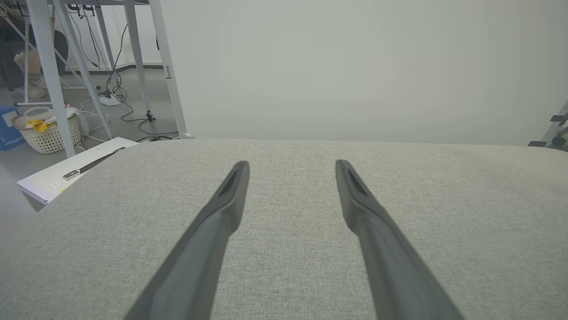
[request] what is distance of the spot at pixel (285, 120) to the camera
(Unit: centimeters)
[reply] The depth is 62.9 centimeters.
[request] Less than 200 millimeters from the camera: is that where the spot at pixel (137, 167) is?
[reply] nope
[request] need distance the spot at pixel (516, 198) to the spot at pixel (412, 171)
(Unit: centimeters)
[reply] approx 13.8 centimeters
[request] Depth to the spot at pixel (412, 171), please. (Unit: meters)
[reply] The spot at pixel (412, 171) sits about 0.331 meters away.
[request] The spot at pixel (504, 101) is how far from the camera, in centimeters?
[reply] I'd estimate 56.1 centimeters.
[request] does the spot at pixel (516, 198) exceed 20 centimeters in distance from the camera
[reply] yep
